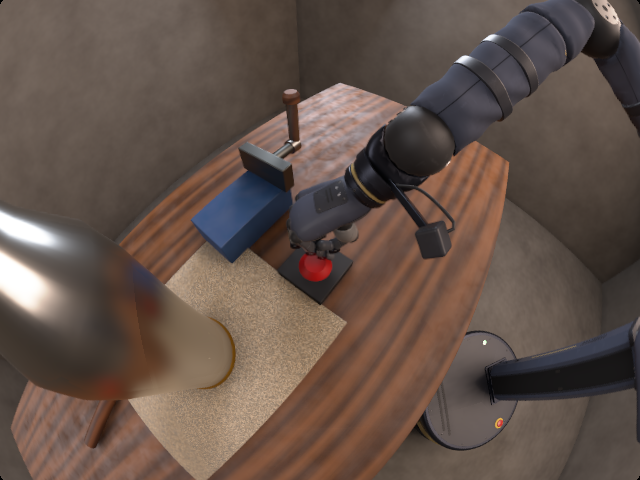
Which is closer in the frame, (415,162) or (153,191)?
(415,162)

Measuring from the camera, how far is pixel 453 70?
0.520 ft

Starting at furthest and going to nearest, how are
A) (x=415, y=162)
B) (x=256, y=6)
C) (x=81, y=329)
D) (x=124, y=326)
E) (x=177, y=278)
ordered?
1. (x=256, y=6)
2. (x=177, y=278)
3. (x=415, y=162)
4. (x=124, y=326)
5. (x=81, y=329)

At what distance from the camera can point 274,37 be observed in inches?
57.65

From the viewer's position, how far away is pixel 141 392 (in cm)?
12.1

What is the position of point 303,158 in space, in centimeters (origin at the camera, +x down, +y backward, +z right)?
(-18.4, -51.9, -3.7)

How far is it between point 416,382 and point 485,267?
9.94 inches

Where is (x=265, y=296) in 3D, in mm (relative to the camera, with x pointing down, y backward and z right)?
(87, -355, -84)

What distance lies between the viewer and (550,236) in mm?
1361

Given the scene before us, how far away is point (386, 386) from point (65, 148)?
5.718 ft

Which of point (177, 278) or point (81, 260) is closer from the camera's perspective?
point (81, 260)

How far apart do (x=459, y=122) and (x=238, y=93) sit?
195.2cm

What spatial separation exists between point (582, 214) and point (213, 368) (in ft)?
7.685

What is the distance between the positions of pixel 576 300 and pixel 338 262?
2.164 m

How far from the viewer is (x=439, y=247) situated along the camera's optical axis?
17.3 cm

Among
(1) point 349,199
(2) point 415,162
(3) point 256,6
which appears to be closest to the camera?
(2) point 415,162

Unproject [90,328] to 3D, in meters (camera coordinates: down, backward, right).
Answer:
(0.046, -0.078, -0.120)

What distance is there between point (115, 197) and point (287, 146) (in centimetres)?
156.4

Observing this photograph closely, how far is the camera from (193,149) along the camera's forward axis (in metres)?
1.584

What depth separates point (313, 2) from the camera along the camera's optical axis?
4.139ft

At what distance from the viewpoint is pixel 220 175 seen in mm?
496

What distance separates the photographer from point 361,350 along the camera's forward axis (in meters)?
0.318
